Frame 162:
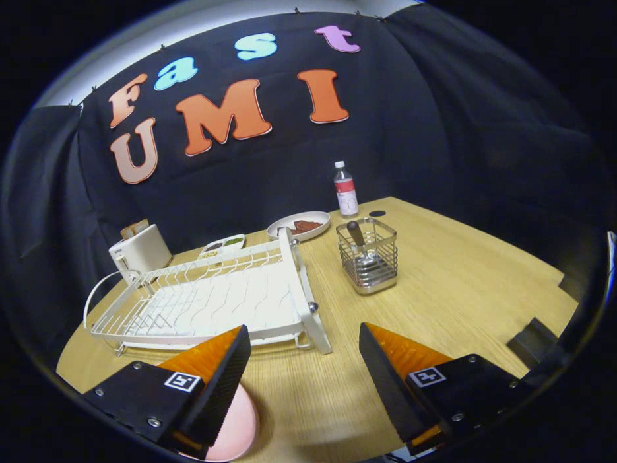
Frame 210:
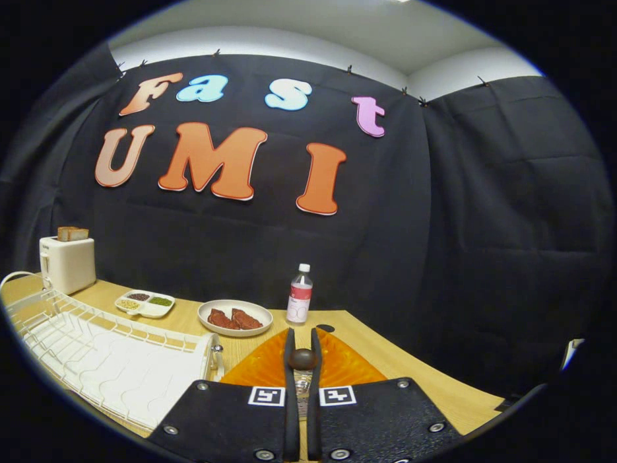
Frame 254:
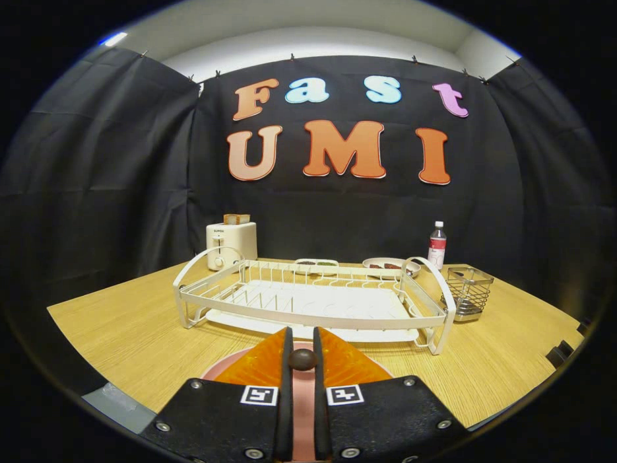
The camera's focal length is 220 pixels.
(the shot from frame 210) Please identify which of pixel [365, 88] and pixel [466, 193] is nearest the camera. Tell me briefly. The nearer one is pixel [466, 193].
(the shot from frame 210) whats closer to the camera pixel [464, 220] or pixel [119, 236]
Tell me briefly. The nearer one is pixel [119, 236].
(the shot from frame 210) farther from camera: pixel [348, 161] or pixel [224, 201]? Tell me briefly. That would be pixel [348, 161].
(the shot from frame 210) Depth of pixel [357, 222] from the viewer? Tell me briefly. It's roughly 78.4cm from the lens.
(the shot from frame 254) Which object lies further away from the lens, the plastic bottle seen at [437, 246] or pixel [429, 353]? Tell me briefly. The more distant is the plastic bottle seen at [437, 246].
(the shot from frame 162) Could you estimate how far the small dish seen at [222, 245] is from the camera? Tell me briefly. Close to 67.3cm.
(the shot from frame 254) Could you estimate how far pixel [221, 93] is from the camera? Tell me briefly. 91.5cm, roughly.
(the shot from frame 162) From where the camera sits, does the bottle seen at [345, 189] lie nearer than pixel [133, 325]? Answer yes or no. no
